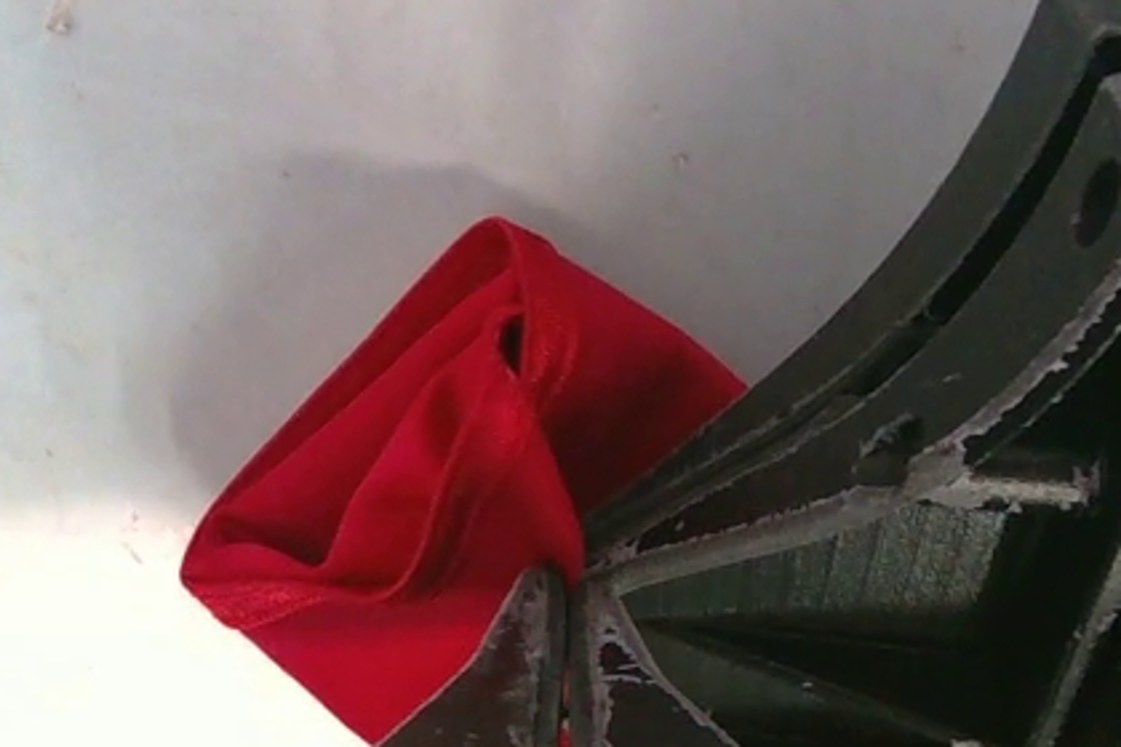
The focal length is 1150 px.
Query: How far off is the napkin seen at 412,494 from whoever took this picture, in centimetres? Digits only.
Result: 14.9
